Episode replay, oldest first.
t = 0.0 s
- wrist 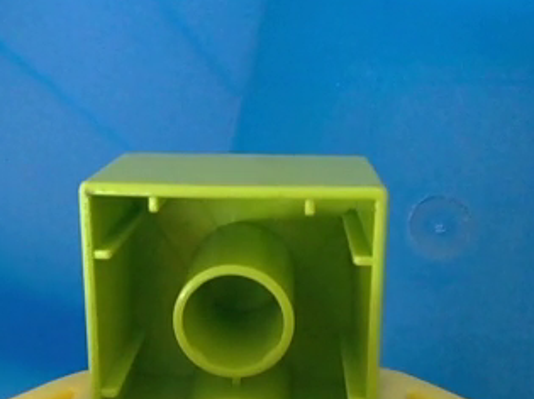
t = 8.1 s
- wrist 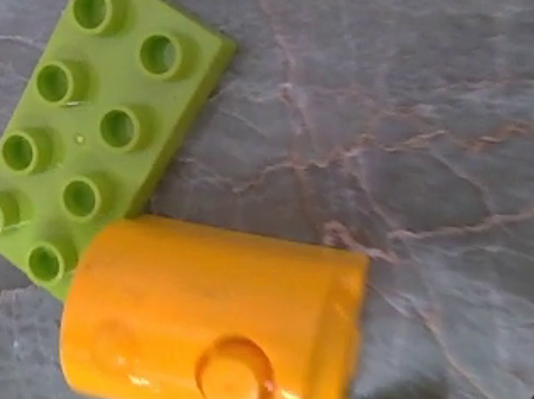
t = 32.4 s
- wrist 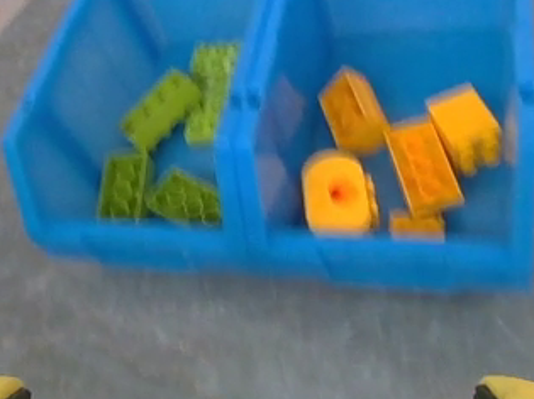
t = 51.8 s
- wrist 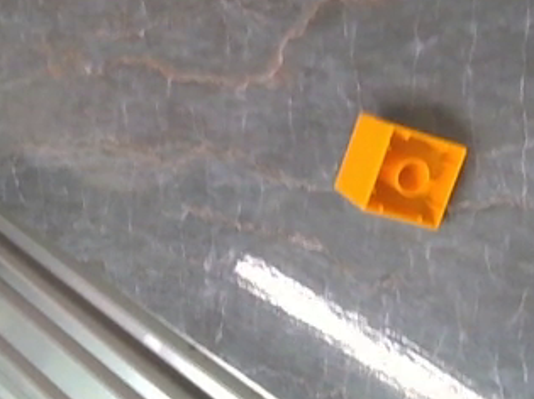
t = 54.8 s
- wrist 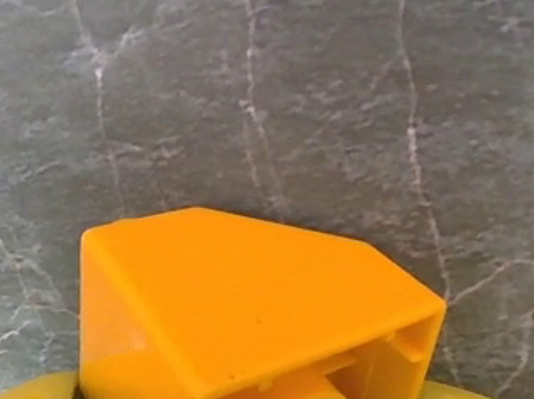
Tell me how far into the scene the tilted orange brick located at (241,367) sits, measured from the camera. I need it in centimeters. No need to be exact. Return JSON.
{"value_cm": 7}

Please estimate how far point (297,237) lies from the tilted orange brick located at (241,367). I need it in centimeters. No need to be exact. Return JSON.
{"value_cm": 2}

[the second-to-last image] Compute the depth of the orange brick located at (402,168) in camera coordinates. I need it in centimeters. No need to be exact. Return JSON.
{"value_cm": 24}

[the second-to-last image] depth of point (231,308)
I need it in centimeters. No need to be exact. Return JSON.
{"value_cm": 30}

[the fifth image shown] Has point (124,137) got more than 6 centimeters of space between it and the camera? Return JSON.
{"value": true}

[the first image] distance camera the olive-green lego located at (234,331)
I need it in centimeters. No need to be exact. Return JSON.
{"value_cm": 9}

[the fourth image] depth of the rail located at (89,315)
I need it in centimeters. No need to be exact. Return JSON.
{"value_cm": 35}

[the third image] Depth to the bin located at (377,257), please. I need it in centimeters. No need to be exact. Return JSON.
{"value_cm": 36}

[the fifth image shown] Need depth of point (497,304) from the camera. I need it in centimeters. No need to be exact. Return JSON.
{"value_cm": 9}

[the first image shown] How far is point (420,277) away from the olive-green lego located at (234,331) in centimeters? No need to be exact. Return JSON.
{"value_cm": 9}

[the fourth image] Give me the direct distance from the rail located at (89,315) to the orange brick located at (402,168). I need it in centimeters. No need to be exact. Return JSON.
{"value_cm": 19}

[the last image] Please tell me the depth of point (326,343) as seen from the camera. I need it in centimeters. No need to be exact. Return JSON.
{"value_cm": 7}

